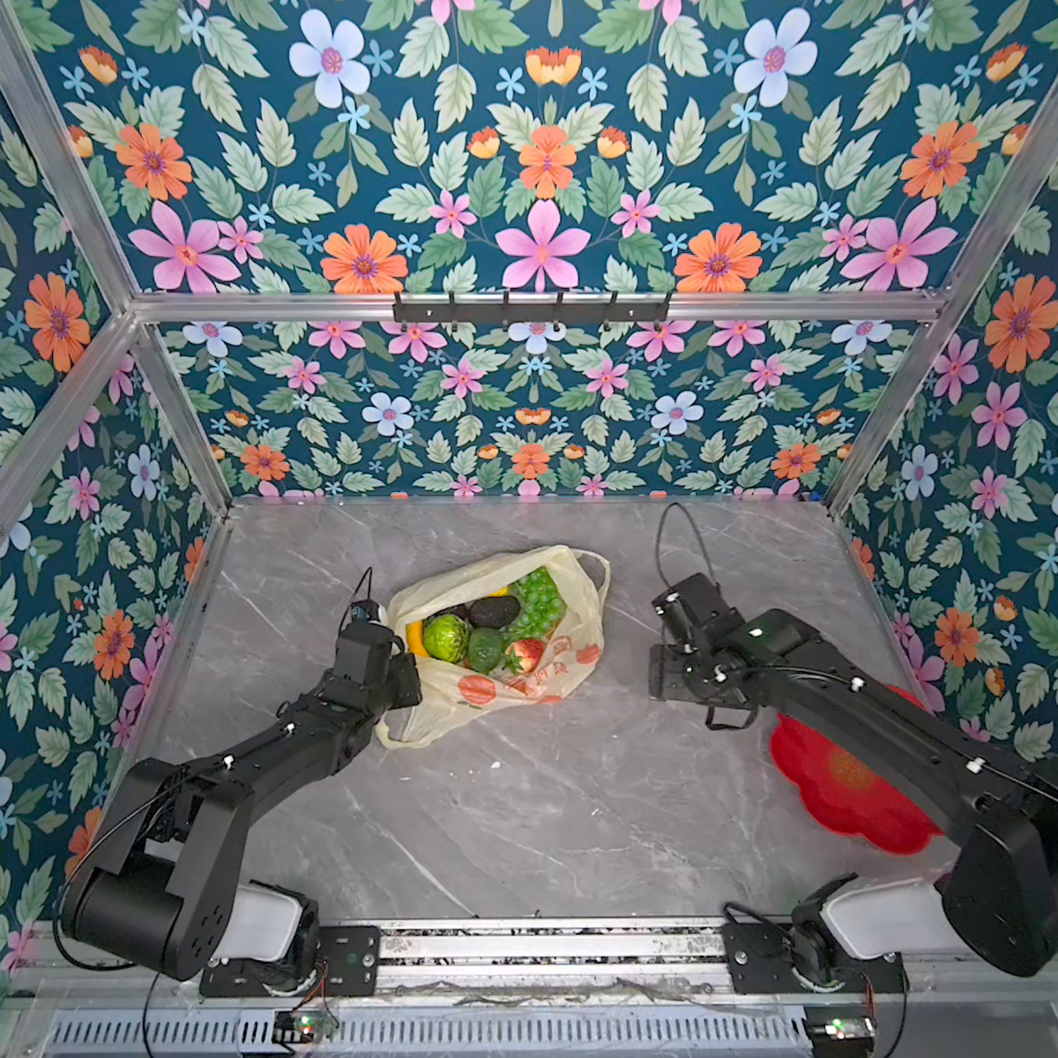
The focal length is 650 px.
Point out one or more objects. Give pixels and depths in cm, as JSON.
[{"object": "white vent grille", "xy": [78, 1033], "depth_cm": 71.5}]
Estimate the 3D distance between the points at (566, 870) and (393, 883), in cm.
22.0
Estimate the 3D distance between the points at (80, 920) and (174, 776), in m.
0.102
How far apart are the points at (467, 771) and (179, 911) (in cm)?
50.9
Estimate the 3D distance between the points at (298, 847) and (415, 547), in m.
0.523
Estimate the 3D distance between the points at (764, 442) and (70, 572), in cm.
112.2
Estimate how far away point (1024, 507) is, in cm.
84.4
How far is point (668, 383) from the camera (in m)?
1.078
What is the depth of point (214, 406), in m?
1.104
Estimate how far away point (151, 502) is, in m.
1.055
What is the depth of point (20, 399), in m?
0.767
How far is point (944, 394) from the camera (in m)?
0.988
